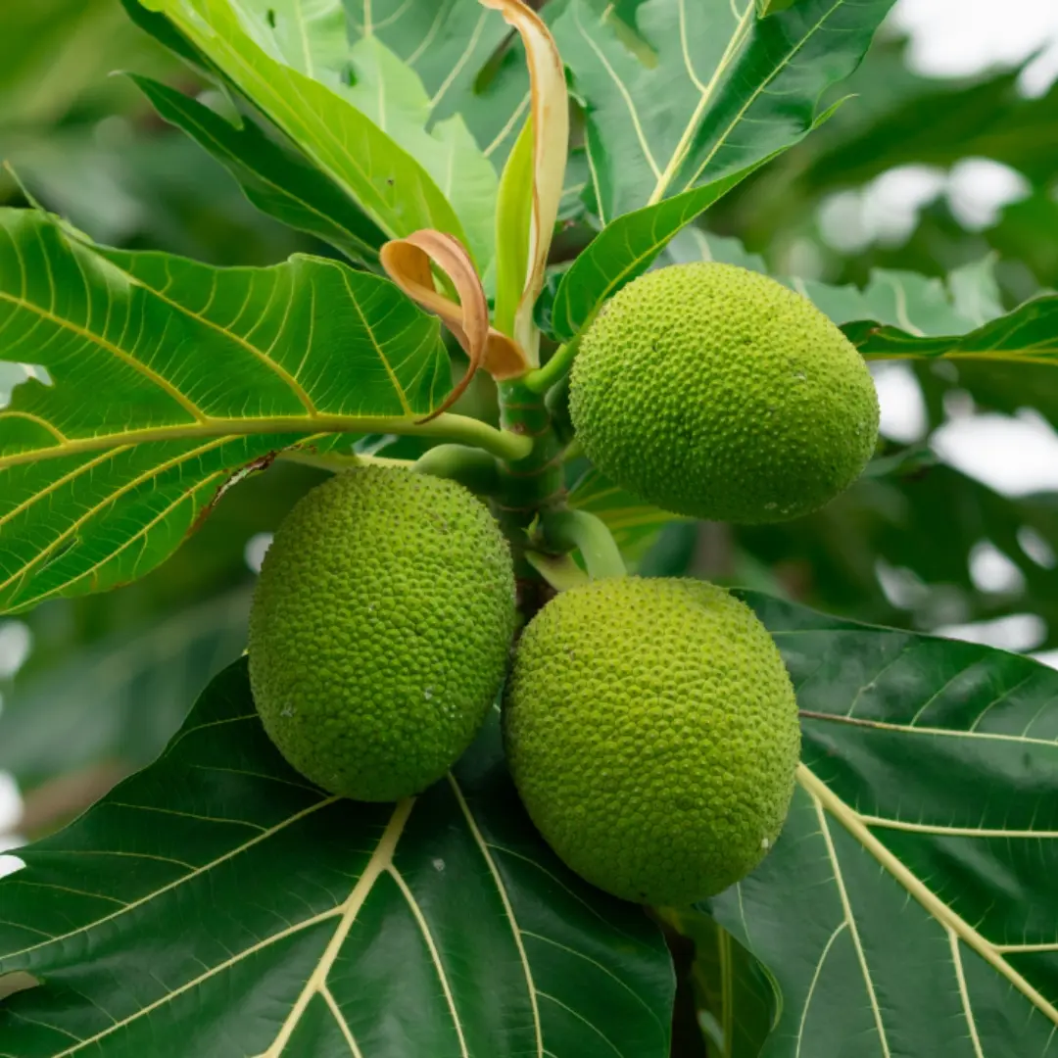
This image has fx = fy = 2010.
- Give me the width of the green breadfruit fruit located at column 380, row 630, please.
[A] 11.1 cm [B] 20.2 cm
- [A] 11.1 cm
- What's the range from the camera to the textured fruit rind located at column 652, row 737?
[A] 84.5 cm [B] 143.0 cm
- [A] 84.5 cm
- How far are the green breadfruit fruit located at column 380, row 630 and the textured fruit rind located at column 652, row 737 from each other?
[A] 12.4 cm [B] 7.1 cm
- [A] 12.4 cm
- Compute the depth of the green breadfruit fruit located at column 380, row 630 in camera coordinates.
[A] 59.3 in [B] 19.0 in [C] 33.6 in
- [C] 33.6 in
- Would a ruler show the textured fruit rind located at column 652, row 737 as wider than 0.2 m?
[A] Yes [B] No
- [B] No
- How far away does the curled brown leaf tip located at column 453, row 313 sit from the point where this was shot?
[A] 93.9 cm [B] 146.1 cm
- [A] 93.9 cm
